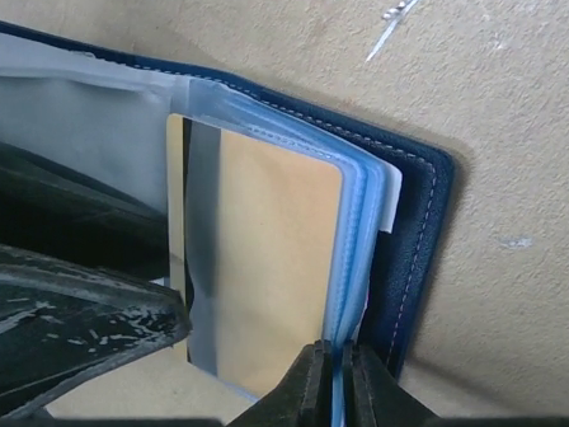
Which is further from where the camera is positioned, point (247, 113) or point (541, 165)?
point (247, 113)

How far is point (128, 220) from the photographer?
0.170m

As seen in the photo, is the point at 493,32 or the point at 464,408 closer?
the point at 493,32

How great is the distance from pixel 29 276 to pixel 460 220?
99mm

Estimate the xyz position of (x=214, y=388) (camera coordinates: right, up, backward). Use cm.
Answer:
(-2.6, -6.6, -20.9)

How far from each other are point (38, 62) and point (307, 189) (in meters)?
0.093

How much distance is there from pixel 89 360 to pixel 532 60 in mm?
125

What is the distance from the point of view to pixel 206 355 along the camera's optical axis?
0.185 metres

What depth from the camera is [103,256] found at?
172 millimetres

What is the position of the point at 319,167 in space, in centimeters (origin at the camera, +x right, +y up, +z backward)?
(0.9, 1.1, -13.7)

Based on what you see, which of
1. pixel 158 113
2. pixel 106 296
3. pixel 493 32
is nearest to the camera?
pixel 493 32

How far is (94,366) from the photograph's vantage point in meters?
0.143

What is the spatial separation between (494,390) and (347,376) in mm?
50

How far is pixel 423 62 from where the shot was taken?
124 mm

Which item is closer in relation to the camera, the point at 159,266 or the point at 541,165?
the point at 541,165

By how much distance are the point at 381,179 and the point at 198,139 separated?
5.4cm

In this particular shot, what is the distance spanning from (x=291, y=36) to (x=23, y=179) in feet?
0.273

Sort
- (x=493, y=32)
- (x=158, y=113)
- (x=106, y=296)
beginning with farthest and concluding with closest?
(x=158, y=113)
(x=106, y=296)
(x=493, y=32)

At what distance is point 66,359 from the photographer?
0.141m

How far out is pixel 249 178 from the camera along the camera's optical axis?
5.92 inches

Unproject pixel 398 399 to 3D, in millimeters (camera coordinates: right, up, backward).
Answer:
(20, -33, -94)

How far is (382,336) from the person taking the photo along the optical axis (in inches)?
5.83

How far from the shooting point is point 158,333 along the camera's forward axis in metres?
0.143
